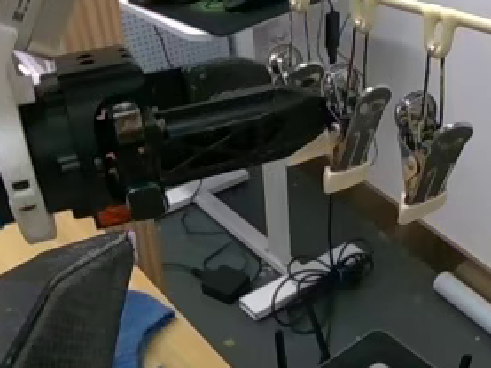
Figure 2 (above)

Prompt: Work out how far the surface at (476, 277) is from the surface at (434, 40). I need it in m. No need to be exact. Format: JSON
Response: {"estimate_m": 1.26}

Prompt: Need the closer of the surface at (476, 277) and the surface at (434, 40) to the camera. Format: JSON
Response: {"estimate": "surface at (434, 40)"}

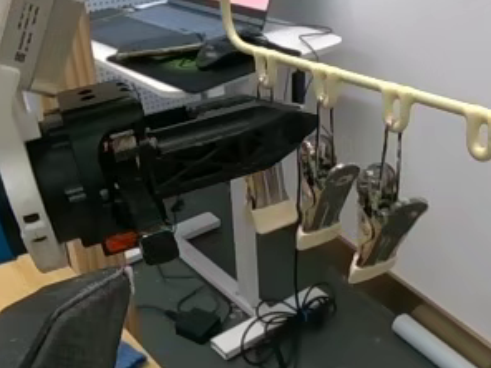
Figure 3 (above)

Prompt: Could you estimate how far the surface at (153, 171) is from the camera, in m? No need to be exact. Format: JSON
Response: {"estimate_m": 0.24}

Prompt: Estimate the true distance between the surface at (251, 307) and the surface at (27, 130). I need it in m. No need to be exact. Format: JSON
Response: {"estimate_m": 1.27}

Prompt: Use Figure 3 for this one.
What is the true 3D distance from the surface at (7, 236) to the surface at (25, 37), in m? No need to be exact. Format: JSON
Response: {"estimate_m": 0.08}

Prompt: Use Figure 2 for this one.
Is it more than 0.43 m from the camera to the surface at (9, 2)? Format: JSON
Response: {"estimate": false}

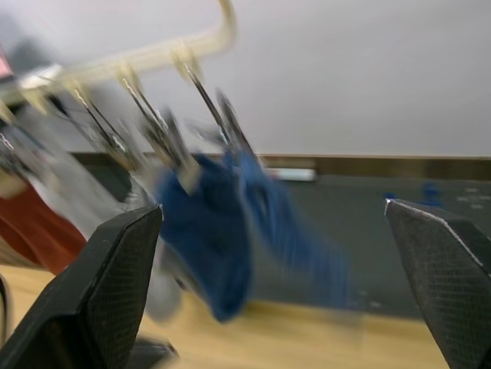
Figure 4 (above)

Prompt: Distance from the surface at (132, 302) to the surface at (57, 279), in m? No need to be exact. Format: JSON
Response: {"estimate_m": 0.02}

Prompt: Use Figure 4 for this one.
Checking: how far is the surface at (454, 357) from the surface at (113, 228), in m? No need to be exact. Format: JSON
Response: {"estimate_m": 0.08}

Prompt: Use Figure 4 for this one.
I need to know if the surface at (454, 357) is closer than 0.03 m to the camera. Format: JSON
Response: {"estimate": false}

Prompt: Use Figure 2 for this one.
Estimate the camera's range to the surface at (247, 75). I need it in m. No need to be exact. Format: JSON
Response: {"estimate_m": 0.26}

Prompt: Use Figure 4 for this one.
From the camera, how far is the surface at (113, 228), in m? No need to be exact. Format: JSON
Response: {"estimate_m": 0.08}

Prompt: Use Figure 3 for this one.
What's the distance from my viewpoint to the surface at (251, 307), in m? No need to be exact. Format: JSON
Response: {"estimate_m": 1.46}

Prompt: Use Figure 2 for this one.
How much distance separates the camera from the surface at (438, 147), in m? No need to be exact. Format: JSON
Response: {"estimate_m": 0.24}

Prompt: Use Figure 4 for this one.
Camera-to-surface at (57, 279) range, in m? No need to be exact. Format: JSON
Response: {"estimate_m": 0.07}

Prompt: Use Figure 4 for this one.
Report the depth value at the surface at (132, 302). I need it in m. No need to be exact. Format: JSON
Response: {"estimate_m": 0.08}

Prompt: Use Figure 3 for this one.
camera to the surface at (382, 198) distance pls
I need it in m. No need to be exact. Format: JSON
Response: {"estimate_m": 0.25}

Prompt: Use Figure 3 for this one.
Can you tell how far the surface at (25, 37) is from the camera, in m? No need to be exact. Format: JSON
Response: {"estimate_m": 0.21}

